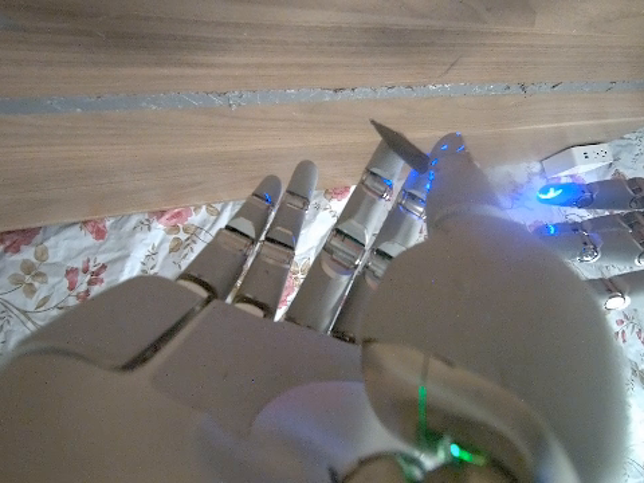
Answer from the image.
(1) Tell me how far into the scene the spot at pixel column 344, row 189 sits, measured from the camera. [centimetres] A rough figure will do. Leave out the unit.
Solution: 57
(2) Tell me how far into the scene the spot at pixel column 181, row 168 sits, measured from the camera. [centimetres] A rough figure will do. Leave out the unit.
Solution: 36
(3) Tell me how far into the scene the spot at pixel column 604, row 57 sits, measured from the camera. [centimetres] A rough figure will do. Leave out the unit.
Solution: 35
